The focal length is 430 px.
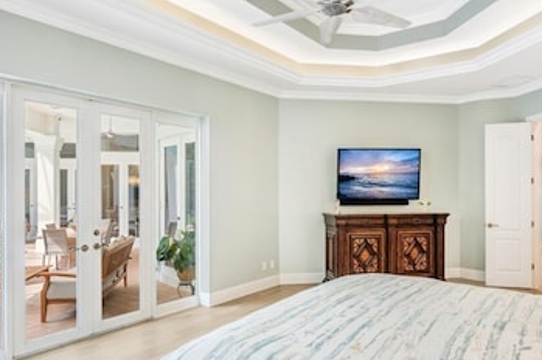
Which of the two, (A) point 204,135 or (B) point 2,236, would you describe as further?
(A) point 204,135

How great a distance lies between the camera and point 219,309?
475cm

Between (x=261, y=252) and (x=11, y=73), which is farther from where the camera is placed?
(x=261, y=252)

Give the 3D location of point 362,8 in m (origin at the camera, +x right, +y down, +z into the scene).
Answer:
(0.65, -1.22, 3.09)

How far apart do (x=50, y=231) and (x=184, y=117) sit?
189cm

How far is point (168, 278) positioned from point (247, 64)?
253cm

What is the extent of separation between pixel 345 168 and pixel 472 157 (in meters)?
1.88

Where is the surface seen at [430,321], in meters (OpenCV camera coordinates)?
(0.72, 0.64, 1.92)

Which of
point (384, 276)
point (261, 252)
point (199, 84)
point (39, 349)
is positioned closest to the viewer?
point (384, 276)

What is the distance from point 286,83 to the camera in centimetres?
558

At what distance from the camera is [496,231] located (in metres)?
5.77

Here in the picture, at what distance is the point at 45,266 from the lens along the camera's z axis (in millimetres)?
3596

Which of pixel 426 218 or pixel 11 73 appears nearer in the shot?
pixel 11 73

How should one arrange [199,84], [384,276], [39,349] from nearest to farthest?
[384,276] → [39,349] → [199,84]

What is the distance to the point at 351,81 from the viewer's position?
5720mm

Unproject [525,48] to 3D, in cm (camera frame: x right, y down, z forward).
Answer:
(251, -129, 426)

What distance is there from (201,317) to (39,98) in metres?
2.58

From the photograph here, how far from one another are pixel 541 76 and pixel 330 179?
2877 mm

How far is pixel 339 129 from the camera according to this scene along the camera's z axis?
616 cm

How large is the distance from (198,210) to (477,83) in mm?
3879

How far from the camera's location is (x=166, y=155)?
470cm

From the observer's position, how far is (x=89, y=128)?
3.90 m

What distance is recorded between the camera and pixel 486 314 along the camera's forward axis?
2.06 metres
